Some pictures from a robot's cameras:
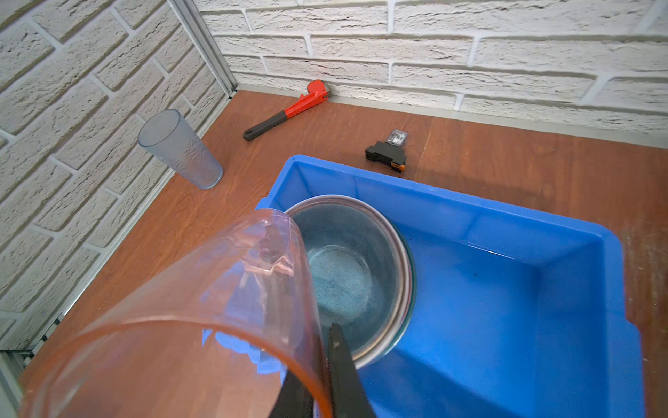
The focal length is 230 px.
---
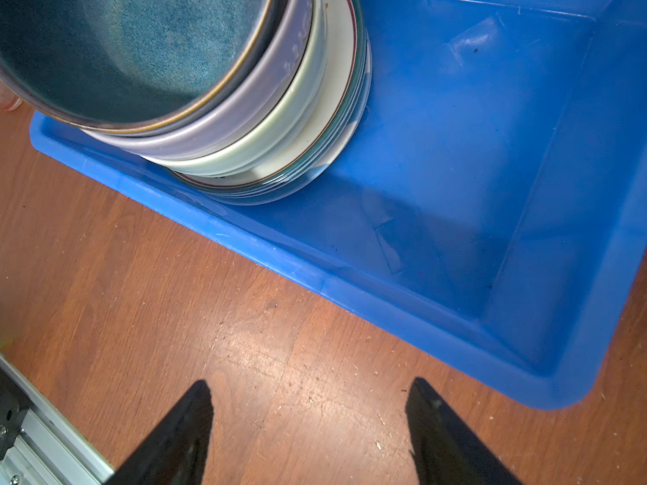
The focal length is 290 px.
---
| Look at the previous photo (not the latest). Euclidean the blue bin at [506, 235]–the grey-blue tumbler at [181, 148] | 50 centimeters |
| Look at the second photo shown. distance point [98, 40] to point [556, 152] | 29 centimeters |
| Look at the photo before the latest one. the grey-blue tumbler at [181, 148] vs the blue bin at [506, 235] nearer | The blue bin |
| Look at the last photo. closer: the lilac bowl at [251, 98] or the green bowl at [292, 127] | The lilac bowl |
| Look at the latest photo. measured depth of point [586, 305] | 12 centimeters |
